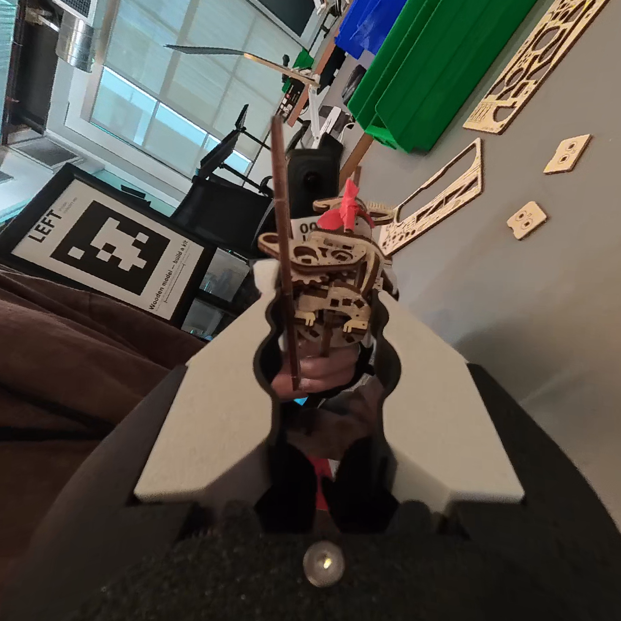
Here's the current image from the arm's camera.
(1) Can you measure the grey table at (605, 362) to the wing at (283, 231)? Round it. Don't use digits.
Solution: nineteen centimetres
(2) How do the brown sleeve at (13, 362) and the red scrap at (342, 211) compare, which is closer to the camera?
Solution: the red scrap
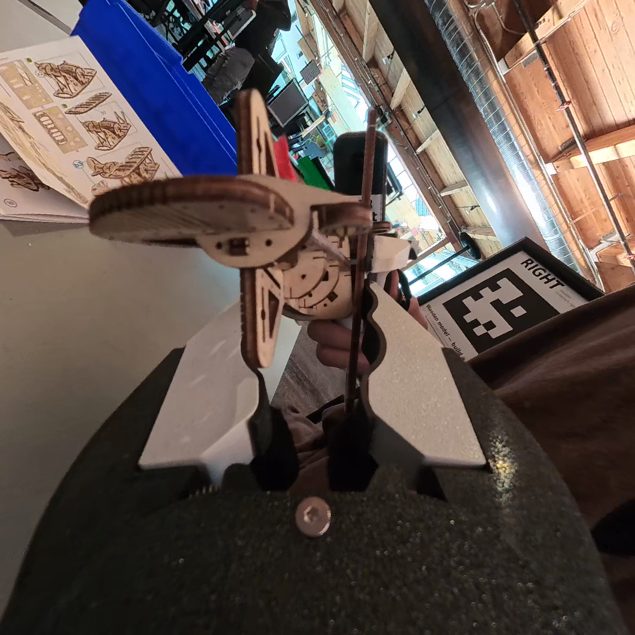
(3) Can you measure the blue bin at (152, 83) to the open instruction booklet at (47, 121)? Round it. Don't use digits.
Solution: eighteen centimetres
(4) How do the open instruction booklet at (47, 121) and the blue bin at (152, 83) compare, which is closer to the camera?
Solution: the open instruction booklet
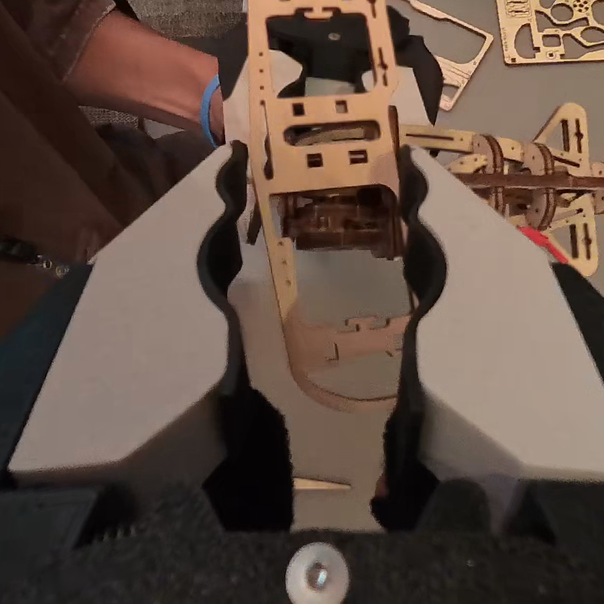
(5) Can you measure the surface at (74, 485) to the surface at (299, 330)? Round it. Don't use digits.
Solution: eight centimetres
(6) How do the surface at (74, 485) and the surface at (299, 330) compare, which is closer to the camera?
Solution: the surface at (74, 485)
